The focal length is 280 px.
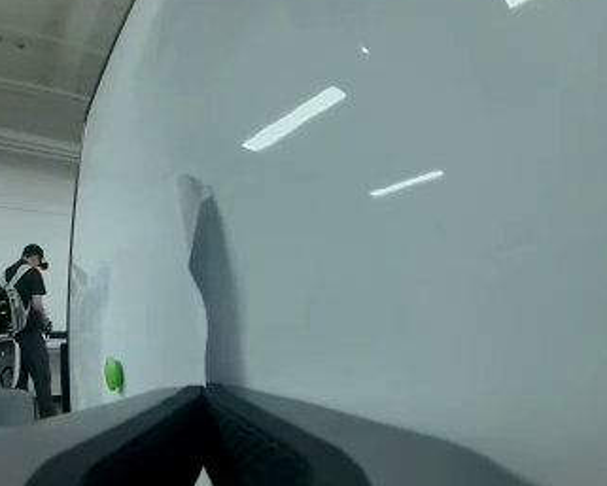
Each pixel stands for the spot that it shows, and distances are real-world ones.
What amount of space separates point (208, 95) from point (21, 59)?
3939mm

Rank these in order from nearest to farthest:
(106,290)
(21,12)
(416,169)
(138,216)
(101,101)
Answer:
(416,169), (138,216), (106,290), (101,101), (21,12)

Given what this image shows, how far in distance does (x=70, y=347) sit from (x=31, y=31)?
339.6 cm

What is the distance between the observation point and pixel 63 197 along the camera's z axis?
2.452 meters

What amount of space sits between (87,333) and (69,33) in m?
3.359

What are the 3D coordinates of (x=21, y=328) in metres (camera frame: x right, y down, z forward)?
(-1.975, 0.659, 1.358)

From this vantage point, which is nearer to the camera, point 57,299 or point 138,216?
point 138,216

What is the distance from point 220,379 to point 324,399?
0.049m

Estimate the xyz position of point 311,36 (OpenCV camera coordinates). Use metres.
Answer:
(0.007, -0.069, 0.087)

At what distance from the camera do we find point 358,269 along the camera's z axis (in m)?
0.071

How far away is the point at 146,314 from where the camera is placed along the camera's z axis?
14.5 cm

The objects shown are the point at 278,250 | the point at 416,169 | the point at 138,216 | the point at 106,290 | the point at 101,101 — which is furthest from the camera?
the point at 101,101

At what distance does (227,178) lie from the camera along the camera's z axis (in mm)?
110

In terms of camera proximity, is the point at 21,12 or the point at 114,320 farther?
the point at 21,12

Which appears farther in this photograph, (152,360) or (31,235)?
(31,235)

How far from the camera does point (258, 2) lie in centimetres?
10.7

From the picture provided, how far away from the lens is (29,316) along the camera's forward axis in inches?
56.90

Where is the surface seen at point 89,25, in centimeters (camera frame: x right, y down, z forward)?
(-189.8, -221.3, 185.2)

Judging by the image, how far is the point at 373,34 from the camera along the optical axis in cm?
7.2

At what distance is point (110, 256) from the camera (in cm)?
22.6

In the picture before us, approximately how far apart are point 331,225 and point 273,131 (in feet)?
0.137

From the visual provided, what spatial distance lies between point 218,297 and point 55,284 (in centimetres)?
334.7

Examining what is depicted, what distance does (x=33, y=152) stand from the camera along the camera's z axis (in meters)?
1.948
